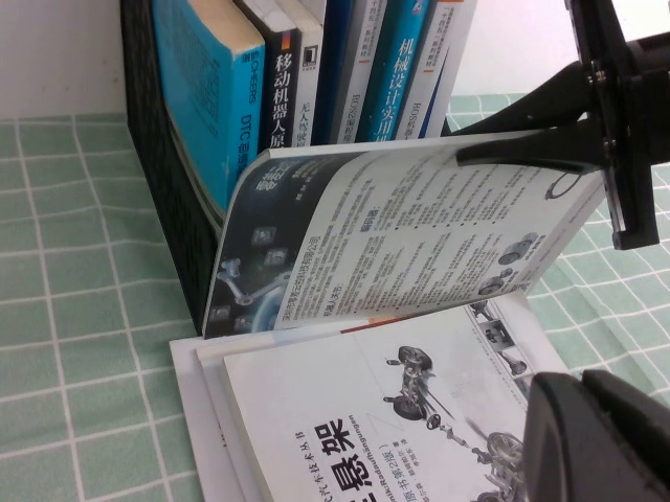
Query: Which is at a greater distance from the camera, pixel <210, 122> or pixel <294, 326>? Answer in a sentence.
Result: I'd go with pixel <294, 326>.
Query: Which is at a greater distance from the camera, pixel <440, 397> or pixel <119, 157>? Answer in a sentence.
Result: I'd go with pixel <119, 157>.
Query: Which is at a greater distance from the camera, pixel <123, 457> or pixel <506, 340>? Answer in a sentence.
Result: I'd go with pixel <506, 340>.
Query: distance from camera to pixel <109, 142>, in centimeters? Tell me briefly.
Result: Somewhere near 60.9 centimetres.
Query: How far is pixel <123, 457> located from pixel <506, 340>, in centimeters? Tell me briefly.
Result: 30.4 centimetres
